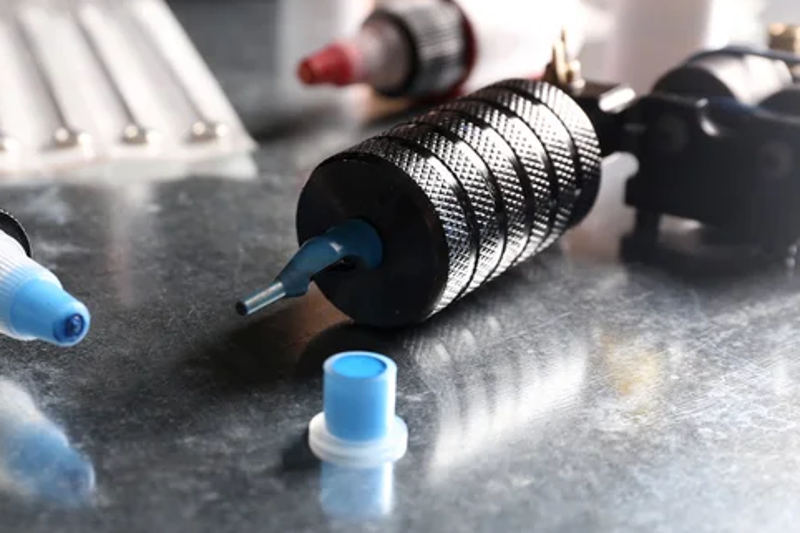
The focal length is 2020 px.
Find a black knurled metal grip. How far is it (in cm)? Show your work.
Pixel: (453, 196)
Edges: (317, 276), (590, 123)
Apparent span = √((590 − 317)² + (276 − 123)²) = 313 px
True span ≈ 4.6 cm
Distance = focal length × true span / apparent span = 2020 × 4.6 / 313 = 29.7 cm
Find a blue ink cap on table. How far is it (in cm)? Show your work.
Pixel: (359, 412)
Edges: (357, 464), (360, 352)
Apparent span = √((360 − 357)² + (464 − 352)²) = 112 px
True span ≈ 1.5 cm
Distance = focal length × true span / apparent span = 2020 × 1.5 / 112 = 27.1 cm
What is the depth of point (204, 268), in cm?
32.6
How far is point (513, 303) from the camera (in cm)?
31.6
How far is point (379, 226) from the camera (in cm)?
29.4
